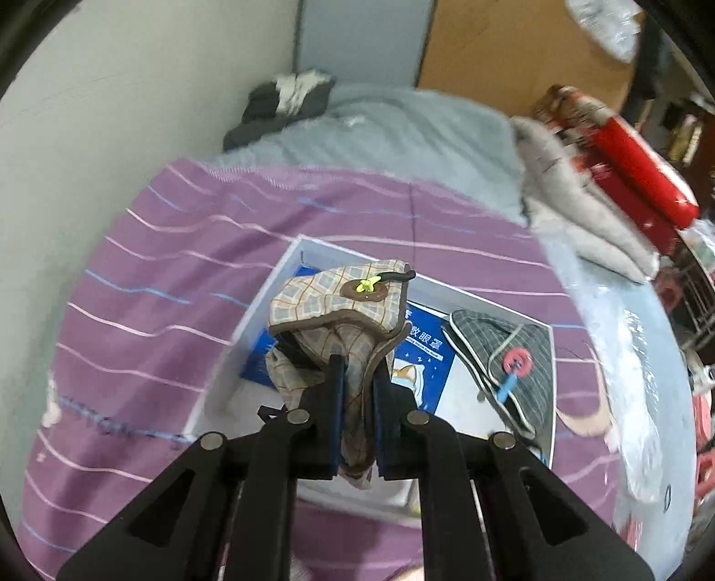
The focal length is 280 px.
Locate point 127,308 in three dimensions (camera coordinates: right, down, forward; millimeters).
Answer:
(-198, 15, 181)

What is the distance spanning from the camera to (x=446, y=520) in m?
0.040

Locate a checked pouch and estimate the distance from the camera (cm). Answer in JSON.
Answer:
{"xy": [344, 311], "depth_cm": 11.9}

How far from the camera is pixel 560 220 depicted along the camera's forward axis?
536 mm

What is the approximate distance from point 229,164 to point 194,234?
19.5cm

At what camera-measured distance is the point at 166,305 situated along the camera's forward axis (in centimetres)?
19.4

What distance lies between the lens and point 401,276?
0.131 metres

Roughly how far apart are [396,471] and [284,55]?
103.8 cm

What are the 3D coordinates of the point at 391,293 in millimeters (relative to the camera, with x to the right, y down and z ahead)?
(15, 1, 125)

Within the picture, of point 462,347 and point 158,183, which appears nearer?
point 462,347

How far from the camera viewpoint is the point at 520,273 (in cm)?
28.4

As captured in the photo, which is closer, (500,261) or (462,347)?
(462,347)

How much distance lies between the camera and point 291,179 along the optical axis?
1.077ft

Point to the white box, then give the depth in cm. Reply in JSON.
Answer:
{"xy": [256, 317], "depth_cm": 20.8}

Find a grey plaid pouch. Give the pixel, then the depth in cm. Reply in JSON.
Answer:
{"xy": [517, 357], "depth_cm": 19.4}

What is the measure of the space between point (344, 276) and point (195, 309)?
146mm

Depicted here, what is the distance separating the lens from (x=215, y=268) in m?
0.228

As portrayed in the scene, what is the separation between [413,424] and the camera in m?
0.072

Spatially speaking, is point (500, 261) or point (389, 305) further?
point (500, 261)

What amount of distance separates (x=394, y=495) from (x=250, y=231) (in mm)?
256
